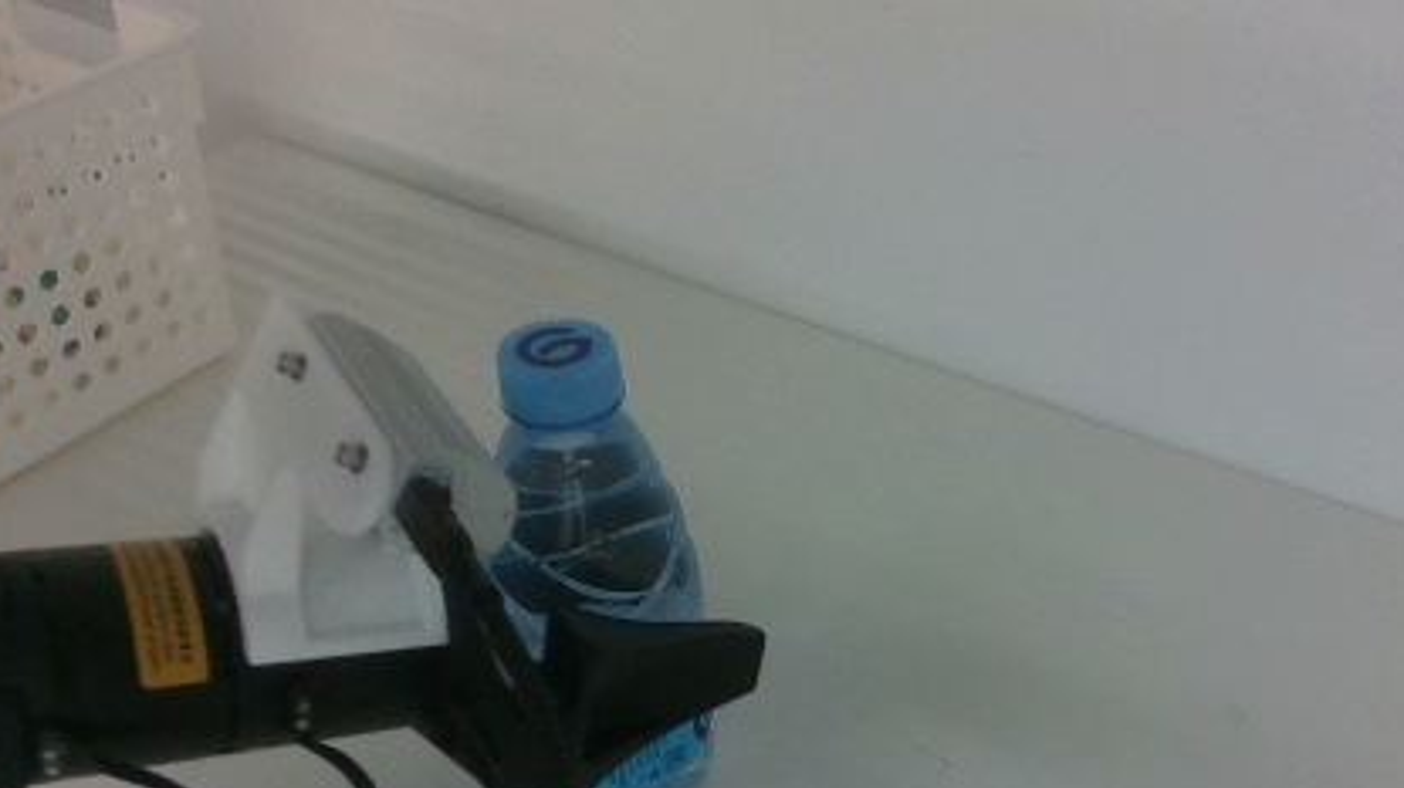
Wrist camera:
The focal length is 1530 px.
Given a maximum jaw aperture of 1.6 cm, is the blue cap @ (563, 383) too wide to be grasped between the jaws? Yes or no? Yes
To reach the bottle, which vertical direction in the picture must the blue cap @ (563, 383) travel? down
